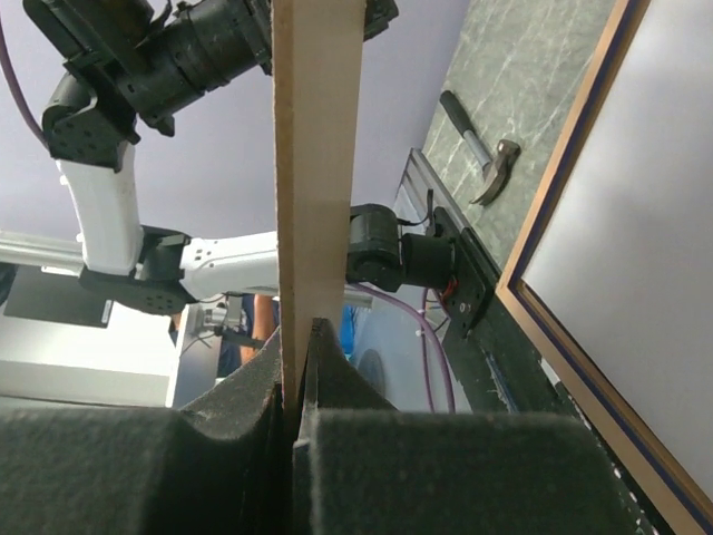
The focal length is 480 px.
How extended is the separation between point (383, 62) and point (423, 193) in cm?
20.8

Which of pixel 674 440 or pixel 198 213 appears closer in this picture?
pixel 674 440

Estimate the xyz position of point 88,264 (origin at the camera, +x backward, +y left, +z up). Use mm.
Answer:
(-513, 295, 3)

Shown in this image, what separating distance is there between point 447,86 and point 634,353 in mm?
511

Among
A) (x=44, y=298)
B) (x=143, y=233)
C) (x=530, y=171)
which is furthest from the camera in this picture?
(x=44, y=298)

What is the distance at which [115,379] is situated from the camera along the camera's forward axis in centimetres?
320.8

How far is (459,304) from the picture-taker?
558 millimetres

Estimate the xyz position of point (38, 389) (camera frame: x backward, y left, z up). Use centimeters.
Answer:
(-319.3, 220.5, -84.6)

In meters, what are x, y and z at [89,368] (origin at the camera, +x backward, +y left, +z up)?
(-3.142, 1.804, -0.681)

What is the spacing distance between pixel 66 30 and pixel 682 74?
1.348ft

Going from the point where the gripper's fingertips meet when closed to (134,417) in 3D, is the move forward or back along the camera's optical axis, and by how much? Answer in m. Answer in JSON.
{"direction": "back", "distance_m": 0.116}

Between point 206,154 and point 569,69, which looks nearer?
point 569,69

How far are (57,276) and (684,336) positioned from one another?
108.9cm

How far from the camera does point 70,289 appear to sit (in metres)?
0.996

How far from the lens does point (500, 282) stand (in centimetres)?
46.3

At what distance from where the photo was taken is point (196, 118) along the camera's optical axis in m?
0.752

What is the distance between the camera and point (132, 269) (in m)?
0.527

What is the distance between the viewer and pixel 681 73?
0.317 metres

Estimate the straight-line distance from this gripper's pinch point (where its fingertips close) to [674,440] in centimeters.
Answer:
25.2

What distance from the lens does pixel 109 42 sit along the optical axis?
1.053 feet

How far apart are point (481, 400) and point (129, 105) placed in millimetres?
420

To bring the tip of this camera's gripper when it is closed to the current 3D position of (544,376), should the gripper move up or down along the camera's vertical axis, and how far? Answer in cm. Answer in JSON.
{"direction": "down", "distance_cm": 7.1}

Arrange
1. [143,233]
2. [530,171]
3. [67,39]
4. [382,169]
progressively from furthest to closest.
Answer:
[382,169]
[143,233]
[530,171]
[67,39]

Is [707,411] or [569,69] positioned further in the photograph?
[569,69]

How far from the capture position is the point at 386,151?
823 millimetres

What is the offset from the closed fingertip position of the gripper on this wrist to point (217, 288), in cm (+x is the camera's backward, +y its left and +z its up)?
(-41.9, 15.1, -0.7)

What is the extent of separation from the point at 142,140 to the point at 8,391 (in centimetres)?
335.3
